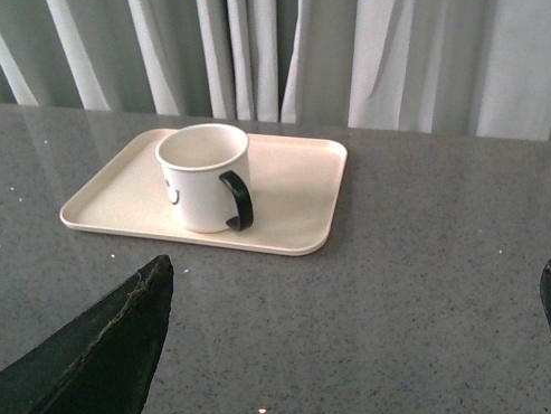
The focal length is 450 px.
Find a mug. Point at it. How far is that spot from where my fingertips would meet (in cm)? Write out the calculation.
Where the fingertips would meet: pixel (355, 271), depth ≈ 10.0 cm
Mug: pixel (192, 182), depth ≈ 42.5 cm
Forward = object depth − fingertip depth = 42.5 − 10.0 = 32.5 cm
Right of the fingertips ≈ -13.0 cm
Down from the fingertips ≈ -1.1 cm
Straight-line distance = √(forward² + right² + down²) = √(32.5² + (-13.0)² + (-1.1)²) = 35.0 cm
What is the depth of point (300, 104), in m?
0.680
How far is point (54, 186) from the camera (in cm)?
55.7
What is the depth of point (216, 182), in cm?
43.1
